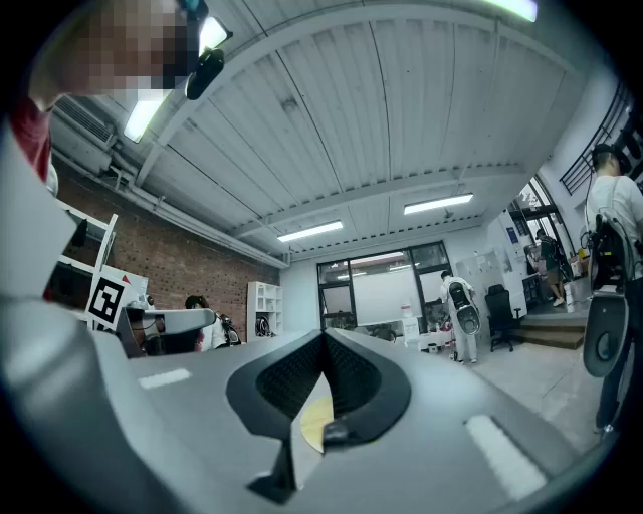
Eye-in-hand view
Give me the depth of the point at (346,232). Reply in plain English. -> Somewhere near 3.4 m.
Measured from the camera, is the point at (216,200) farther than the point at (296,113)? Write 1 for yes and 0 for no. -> 1
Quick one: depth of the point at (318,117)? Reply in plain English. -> Its depth is about 1.1 m.
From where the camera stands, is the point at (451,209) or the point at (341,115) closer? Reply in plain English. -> The nearer one is the point at (341,115).
